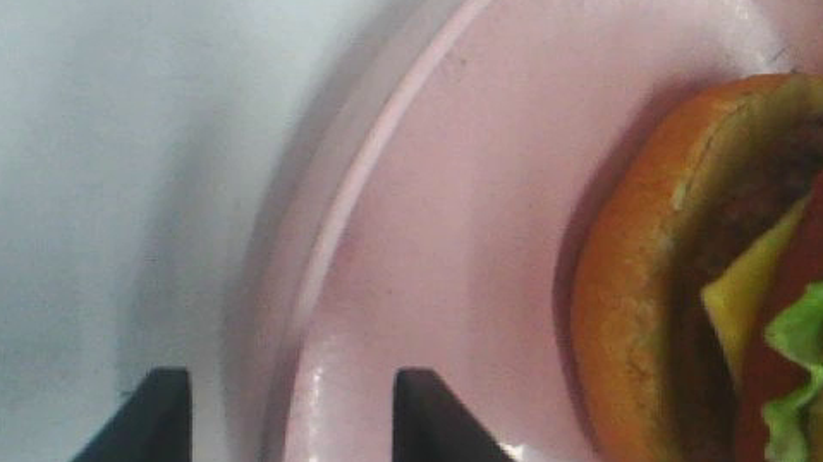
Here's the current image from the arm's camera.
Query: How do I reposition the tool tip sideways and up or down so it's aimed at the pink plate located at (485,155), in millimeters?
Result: right by 40, up by 19
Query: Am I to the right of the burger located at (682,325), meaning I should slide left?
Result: no
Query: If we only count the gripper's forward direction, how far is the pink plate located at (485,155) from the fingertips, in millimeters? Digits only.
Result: 67
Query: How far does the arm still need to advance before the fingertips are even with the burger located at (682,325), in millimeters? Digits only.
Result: 44
